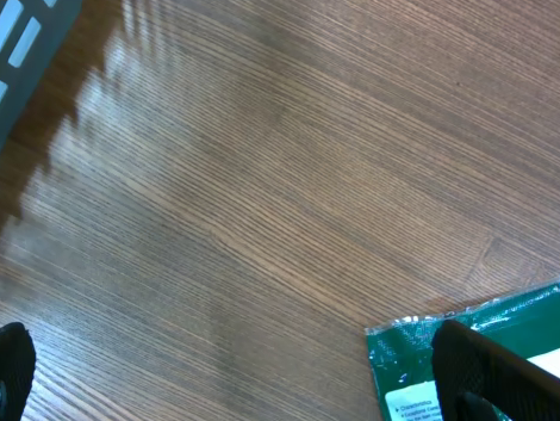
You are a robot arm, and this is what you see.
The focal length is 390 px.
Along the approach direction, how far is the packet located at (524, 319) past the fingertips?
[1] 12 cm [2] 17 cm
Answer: 1
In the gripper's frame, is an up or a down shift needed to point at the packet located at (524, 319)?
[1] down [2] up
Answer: 1
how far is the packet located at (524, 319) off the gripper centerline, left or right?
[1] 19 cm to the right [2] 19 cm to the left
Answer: 1
